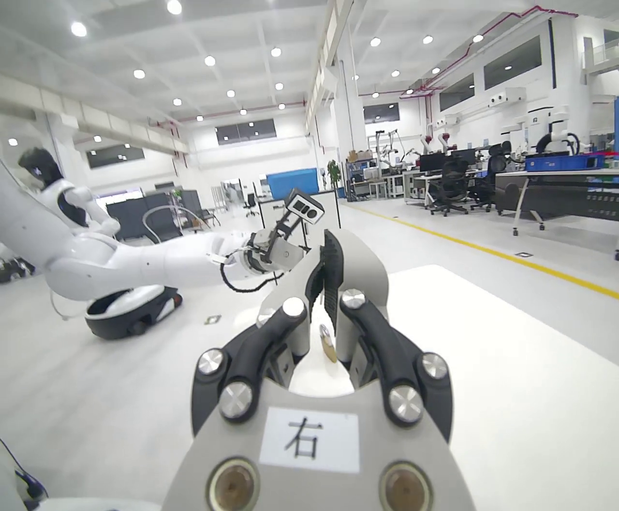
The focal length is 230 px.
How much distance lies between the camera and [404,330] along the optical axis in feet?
1.434

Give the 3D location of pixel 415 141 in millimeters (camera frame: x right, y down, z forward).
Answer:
(3120, -3178, 7132)

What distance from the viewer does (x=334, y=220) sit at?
7.011ft

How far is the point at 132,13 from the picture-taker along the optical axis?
9.142 feet

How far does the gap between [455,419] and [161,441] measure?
0.415 meters

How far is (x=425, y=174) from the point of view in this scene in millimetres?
5052

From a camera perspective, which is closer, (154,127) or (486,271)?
(486,271)

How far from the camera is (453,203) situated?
4652 millimetres

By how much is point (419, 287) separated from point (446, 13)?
6262 millimetres

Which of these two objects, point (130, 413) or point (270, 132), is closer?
point (130, 413)

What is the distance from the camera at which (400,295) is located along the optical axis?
55.7 cm

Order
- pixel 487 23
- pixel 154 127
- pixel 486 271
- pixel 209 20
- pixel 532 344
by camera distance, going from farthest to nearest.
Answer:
pixel 154 127 > pixel 487 23 > pixel 209 20 > pixel 486 271 > pixel 532 344

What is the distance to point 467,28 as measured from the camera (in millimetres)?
4659

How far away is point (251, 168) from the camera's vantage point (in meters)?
6.711

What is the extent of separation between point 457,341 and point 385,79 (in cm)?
809.6

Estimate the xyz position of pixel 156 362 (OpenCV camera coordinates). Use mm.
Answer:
(-374, 280, 509)

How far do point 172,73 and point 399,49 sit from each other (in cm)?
510.3

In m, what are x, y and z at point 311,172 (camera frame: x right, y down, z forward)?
(-0.036, -0.693, 2.265)

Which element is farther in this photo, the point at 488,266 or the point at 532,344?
the point at 488,266

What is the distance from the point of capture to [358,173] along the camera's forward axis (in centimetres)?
611.7

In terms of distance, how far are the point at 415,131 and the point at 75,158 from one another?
8.984m

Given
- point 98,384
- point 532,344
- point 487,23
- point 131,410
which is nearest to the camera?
point 532,344

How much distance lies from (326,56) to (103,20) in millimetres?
3814
